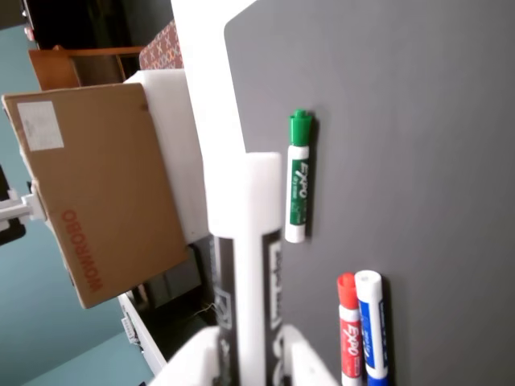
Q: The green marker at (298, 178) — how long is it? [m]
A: Around 0.121 meters, longest side.
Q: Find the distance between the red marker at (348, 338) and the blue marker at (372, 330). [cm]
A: About 3.3 centimeters, straight-line.
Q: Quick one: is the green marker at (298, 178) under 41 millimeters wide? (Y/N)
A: Y
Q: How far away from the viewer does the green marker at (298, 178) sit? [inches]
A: 9.4 inches or so.
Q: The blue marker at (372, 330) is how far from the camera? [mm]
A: Close to 217 millimeters.
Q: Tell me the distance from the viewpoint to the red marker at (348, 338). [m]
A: 0.241 meters, roughly.
